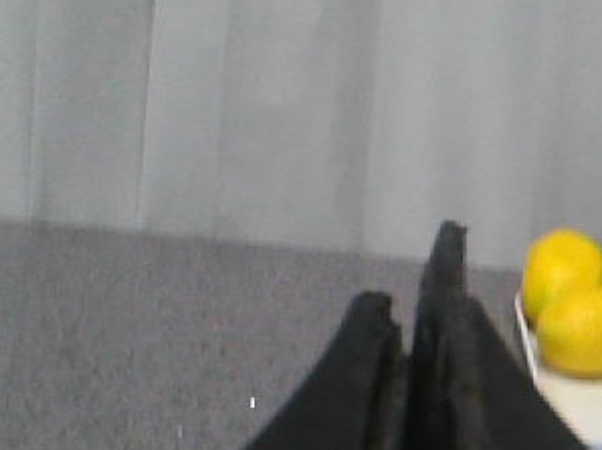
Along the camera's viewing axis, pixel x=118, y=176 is 82.8 centimeters out.
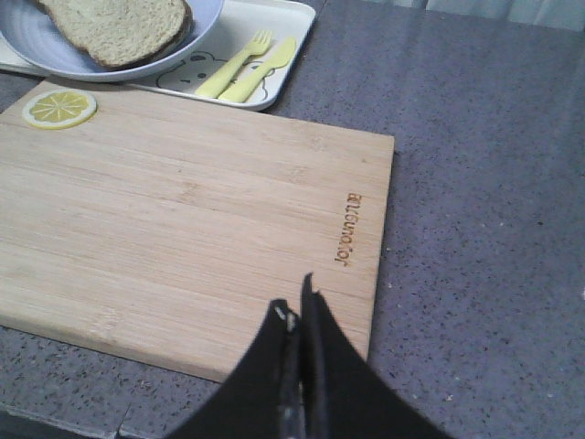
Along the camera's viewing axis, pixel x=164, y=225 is 30.9 centimeters out.
